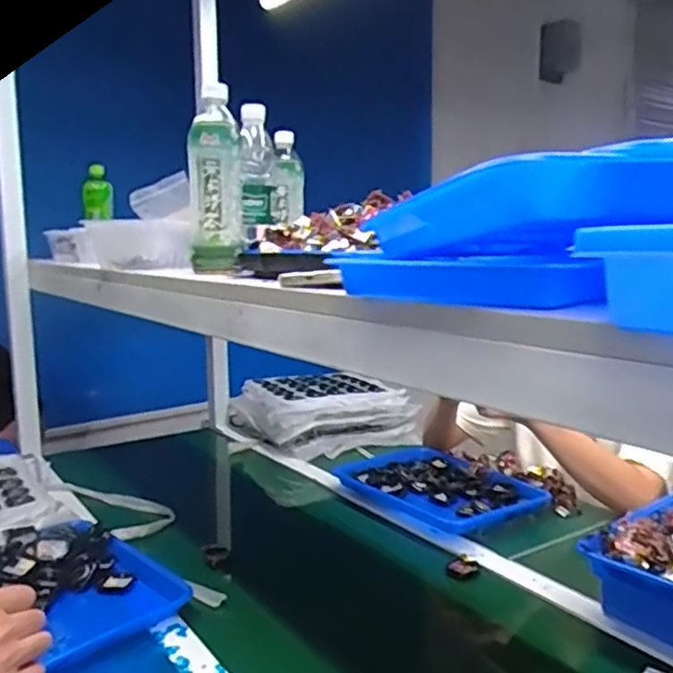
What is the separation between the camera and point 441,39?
229.3cm

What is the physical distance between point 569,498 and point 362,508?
341 mm

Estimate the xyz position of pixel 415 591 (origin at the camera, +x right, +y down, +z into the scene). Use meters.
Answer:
(0.204, 0.655, 1.705)

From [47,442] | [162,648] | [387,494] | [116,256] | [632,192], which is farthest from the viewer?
[47,442]

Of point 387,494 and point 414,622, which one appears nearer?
point 387,494

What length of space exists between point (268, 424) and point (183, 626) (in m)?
0.586

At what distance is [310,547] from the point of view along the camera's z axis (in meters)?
1.633

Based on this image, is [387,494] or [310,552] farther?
[310,552]

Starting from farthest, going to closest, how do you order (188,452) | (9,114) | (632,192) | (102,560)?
(188,452) → (9,114) → (102,560) → (632,192)

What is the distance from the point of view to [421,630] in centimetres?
170.8

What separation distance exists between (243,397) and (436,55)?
1.479m

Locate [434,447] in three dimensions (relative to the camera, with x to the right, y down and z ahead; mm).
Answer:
(192, 216, 1297)

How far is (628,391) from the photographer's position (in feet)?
1.068

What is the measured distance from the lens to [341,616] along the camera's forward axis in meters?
1.699

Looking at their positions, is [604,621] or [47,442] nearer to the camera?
[604,621]

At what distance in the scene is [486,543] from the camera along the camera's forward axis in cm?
97.7

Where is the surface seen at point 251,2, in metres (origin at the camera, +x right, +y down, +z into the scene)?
(-0.198, -0.775, 1.537)

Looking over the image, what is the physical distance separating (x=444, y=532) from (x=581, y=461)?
0.805ft

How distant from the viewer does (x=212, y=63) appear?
1387mm

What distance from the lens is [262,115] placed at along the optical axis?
890 mm

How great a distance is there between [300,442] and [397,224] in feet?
3.059

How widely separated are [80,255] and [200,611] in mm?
690

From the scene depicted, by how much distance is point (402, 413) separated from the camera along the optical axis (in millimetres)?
1475
